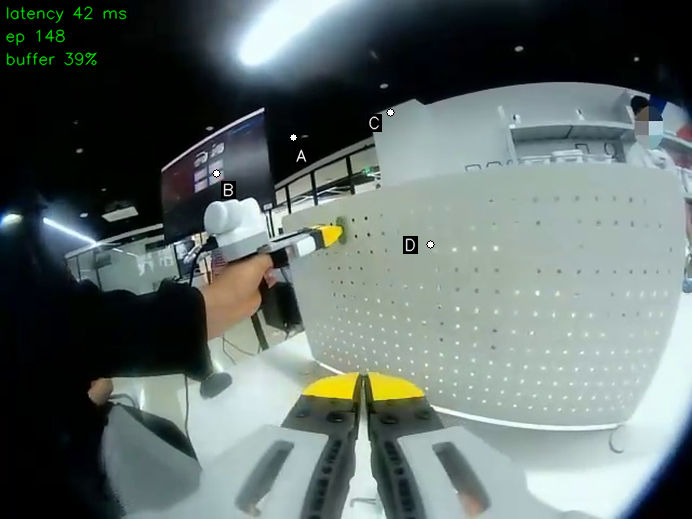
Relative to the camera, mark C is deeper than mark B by 1.99 meters.
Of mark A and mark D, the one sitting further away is mark A.
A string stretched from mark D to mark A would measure 3.71 meters.
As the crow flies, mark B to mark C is 2.82 meters.
